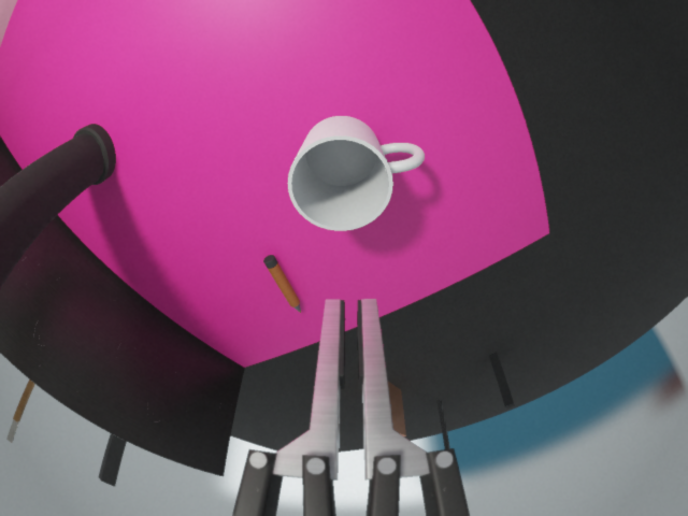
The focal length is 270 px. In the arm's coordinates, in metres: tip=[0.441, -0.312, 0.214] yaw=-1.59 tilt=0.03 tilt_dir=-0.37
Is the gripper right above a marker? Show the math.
Marker: pixel (282, 282)
Where the gripper would land: (346, 146)
Error right in the picture ≈ -0.097 m
Error up in the picture ≈ -0.187 m
Picture right, in the arm's axes = (cos(yaw), sin(yaw)) = (cos(-1.59), sin(-1.59)) = (-0.019, -1.000)
Picture up, in the arm's axes = (-sin(yaw), cos(yaw)) = (1.000, -0.019)
Move = error right × picture right + error up × picture up = -0.097 × (-0.019, -1.000) + (-0.187) × (1.000, -0.019) = (-0.185, 0.101) m
Goal = tip + move = (0.441, -0.312) + (-0.185, 0.101) = (0.256, -0.211) m
Distance to move = √((-0.185)² + 0.101²) = 0.211 m
Lined up (within 0.02 m)? 0.211 ≥ 0.02, so no
